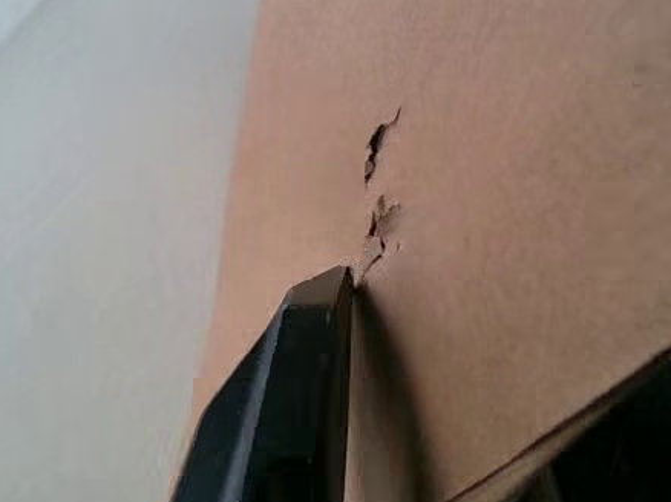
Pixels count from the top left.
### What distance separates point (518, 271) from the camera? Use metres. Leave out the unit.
0.065

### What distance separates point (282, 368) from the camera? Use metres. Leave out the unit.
0.068

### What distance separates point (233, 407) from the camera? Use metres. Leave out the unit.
0.068

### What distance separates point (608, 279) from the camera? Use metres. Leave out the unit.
0.058

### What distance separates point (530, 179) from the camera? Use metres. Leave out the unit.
0.067

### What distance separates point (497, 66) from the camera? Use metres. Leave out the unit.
0.075

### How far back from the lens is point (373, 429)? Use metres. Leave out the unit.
0.086

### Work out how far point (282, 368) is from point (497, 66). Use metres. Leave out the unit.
0.046

